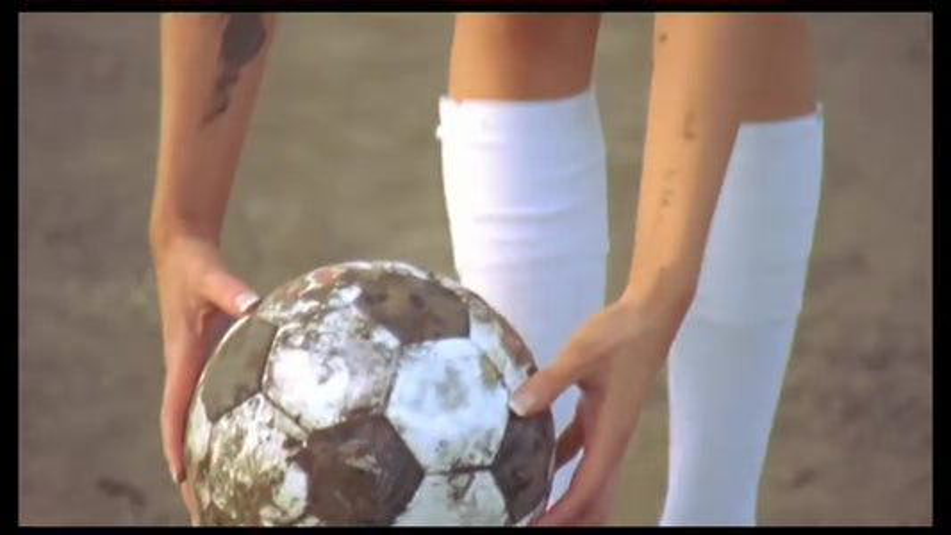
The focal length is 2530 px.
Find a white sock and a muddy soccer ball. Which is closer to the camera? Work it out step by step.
White sock: pixel (743, 321), depth ≈ 180.1 cm
Muddy soccer ball: pixel (368, 409), depth ≈ 158.9 cm
Compare the depths: 158.9 < 180.1
Answer: muddy soccer ball
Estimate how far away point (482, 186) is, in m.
1.789
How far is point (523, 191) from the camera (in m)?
1.782
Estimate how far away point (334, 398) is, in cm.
159.3
